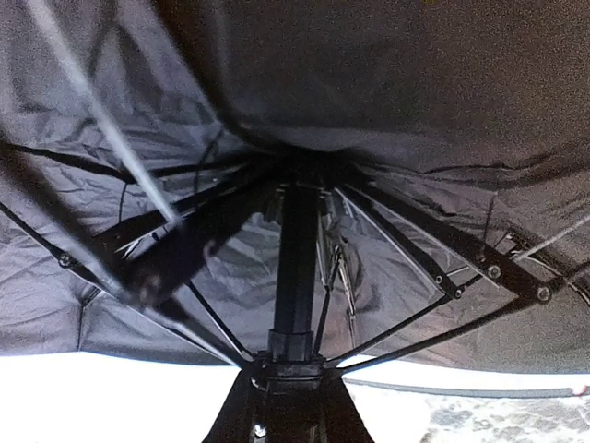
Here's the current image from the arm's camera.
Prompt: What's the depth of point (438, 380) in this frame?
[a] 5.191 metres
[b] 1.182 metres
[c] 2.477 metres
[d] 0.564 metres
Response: d

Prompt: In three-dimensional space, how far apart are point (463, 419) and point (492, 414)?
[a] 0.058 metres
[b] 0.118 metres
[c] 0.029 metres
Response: a

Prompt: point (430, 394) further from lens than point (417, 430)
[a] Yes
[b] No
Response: a

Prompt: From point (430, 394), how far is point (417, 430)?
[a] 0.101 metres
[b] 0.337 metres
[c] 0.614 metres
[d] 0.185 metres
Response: a

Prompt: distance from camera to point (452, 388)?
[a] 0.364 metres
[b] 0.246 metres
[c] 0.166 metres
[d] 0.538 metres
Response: d

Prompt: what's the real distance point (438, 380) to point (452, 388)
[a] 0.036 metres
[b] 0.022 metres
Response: a

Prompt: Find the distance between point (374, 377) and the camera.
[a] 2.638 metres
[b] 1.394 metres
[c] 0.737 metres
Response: c

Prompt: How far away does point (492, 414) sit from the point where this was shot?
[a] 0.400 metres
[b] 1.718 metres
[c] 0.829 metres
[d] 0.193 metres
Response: a

